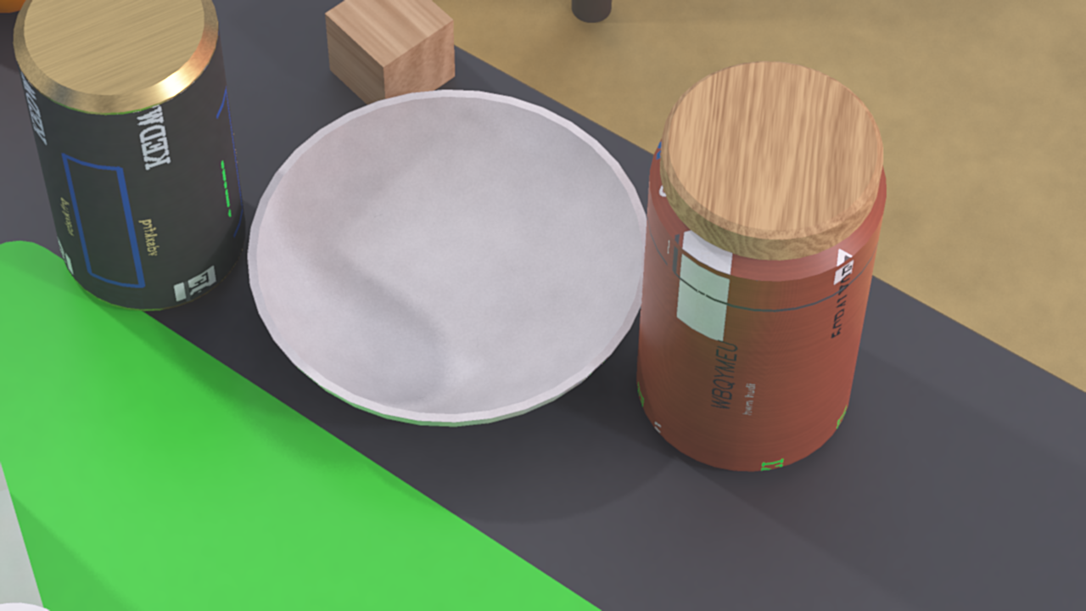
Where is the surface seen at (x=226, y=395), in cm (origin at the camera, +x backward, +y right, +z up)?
(-99.0, -10.9, -3.1)

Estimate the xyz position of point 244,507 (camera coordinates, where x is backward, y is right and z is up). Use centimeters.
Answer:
(-96.6, -10.0, -6.8)

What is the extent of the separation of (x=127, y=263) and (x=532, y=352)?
0.143 meters

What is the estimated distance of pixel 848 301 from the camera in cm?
90.3

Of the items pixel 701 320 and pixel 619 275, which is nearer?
pixel 701 320

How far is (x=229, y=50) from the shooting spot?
1075mm

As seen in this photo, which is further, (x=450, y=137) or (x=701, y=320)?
(x=450, y=137)

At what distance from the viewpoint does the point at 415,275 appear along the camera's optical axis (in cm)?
101.4

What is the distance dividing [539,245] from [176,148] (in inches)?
5.88

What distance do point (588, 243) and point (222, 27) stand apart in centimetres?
17.4

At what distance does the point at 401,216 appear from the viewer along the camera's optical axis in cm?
102.7

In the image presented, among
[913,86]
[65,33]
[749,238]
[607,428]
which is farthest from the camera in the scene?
[913,86]

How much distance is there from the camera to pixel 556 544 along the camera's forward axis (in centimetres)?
96.0

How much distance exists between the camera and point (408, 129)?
1.024 meters

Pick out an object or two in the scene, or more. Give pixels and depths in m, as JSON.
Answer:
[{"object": "can", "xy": [134, 144], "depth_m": 0.924}, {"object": "jar", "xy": [758, 264], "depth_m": 0.872}]

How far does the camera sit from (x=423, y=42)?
3.402 feet

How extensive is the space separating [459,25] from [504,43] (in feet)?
0.114

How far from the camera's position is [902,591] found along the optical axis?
951 mm
